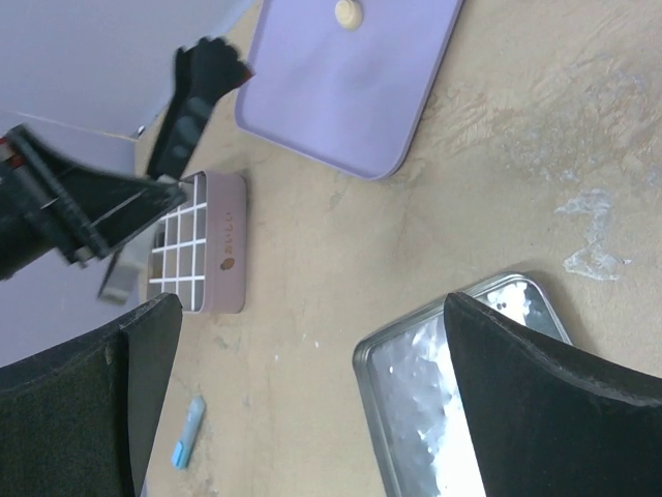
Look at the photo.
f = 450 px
(1) How far apart are the silver tin at (408, 383) and the grid box at (196, 243) in real space, point to point?
A. 212.7 centimetres B. 61.1 centimetres C. 32.7 centimetres D. 114.0 centimetres
Solution: C. 32.7 centimetres
(2) Compared with the spot at (590, 404), is the grid box at (196, 243) farther from the camera?
A. Yes B. No
Solution: A. Yes
(3) Which one is farther, camera-wise: the silver tin at (408, 383) or the spot at (287, 386)?
A. the silver tin at (408, 383) B. the spot at (287, 386)
Solution: B. the spot at (287, 386)
(4) How far is the spot at (590, 404) to the spot at (593, 224)?
A. 53.5 centimetres B. 112.2 centimetres C. 25.5 centimetres
Solution: C. 25.5 centimetres
(5) Compute the depth of the spot at (87, 356) in camera coordinates.
A. 8.8 centimetres B. 17.5 centimetres C. 2.2 centimetres D. 4.4 centimetres
Solution: A. 8.8 centimetres
(6) What is the Euclidean distance between the spot at (287, 386) and the spot at (51, 126)?
A. 72.1 centimetres B. 132.2 centimetres C. 242.6 centimetres D. 39.3 centimetres
Solution: A. 72.1 centimetres
(7) Estimate the distance from the camera to the spot at (308, 406).
A. 46.9 centimetres B. 22.8 centimetres
Solution: A. 46.9 centimetres
(8) For the spot at (51, 126) and the spot at (593, 224), how much farther from the camera is the first?
A. 119.0 centimetres B. 56.0 centimetres C. 252.9 centimetres D. 26.3 centimetres
Solution: B. 56.0 centimetres
